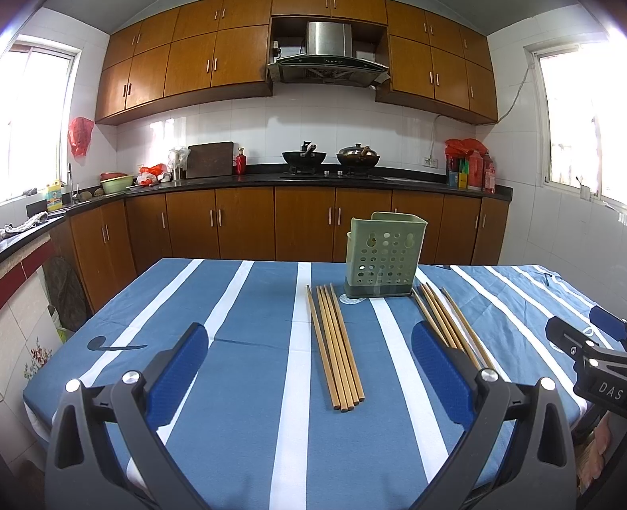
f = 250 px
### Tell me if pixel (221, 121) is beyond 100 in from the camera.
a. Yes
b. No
b.

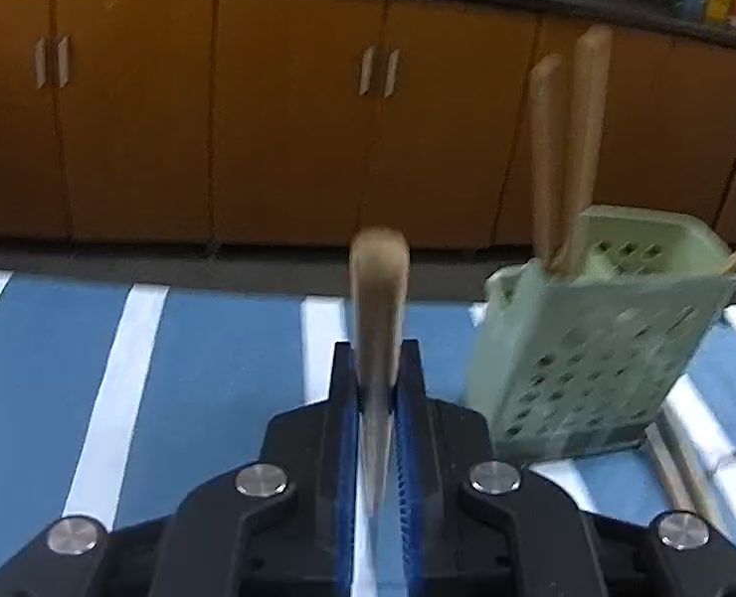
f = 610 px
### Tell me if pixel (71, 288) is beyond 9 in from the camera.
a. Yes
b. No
a.

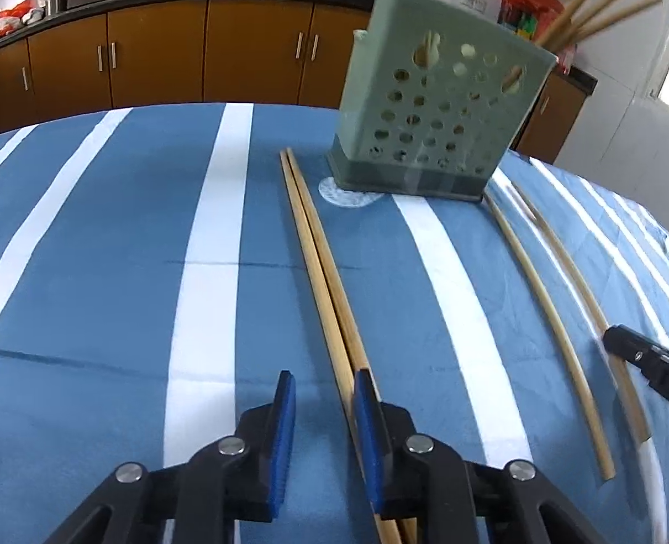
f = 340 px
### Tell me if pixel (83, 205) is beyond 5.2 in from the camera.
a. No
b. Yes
b.

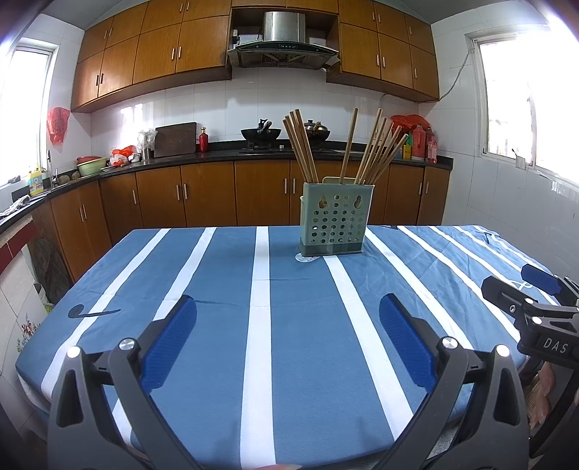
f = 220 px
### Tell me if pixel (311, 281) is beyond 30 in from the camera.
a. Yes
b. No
b.

